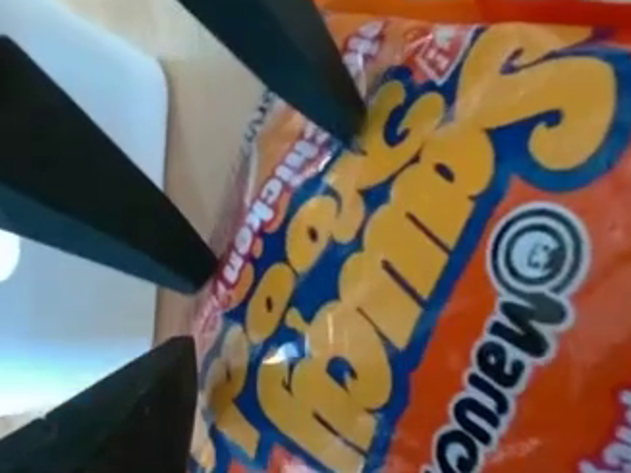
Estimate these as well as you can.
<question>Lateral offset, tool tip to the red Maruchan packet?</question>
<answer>1.1 centimetres to the right</answer>
